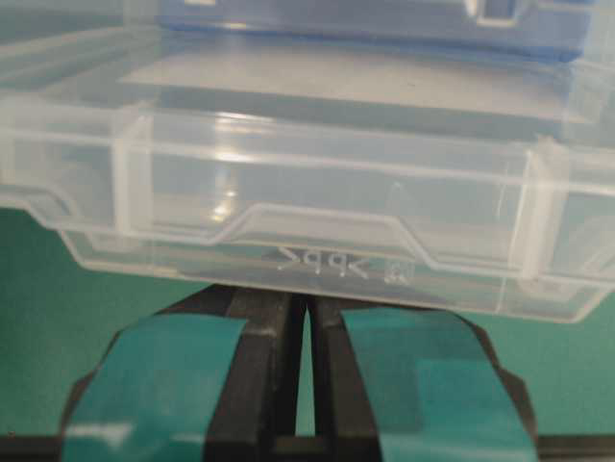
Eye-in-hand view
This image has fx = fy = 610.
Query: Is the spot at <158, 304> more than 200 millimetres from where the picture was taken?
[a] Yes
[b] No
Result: a
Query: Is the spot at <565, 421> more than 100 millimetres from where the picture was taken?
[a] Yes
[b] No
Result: a
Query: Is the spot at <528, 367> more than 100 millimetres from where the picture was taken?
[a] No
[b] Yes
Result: b
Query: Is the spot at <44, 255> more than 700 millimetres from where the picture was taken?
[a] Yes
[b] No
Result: b
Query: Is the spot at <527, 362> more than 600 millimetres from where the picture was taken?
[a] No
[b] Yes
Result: a
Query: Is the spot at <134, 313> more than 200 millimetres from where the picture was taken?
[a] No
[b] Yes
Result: b
